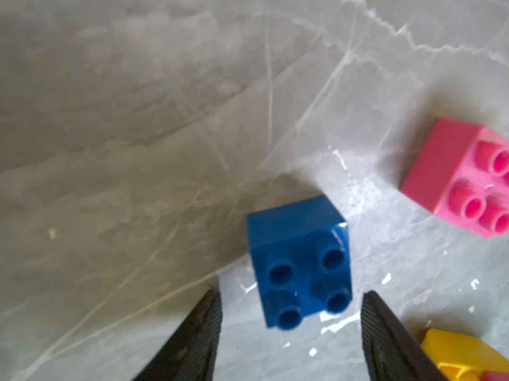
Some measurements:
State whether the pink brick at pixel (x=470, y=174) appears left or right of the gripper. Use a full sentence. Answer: In this image, the pink brick at pixel (x=470, y=174) sits on the gripper's right.
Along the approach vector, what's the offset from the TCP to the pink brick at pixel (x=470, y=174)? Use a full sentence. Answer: To be level with the pink brick at pixel (x=470, y=174), the gripper must still advance 0.5 in.
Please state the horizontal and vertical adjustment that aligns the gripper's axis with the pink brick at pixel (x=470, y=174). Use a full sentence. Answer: To center the pink brick at pixel (x=470, y=174) on the tool axis, the gripper moves 2.5 in to the right and 1.9 in up.
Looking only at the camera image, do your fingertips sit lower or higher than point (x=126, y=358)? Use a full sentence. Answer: The fingertips are higher in the camera image.
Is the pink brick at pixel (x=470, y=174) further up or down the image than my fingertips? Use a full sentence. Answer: The pink brick at pixel (x=470, y=174) is further up in the image.
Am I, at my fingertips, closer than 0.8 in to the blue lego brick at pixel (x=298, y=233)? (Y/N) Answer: N.
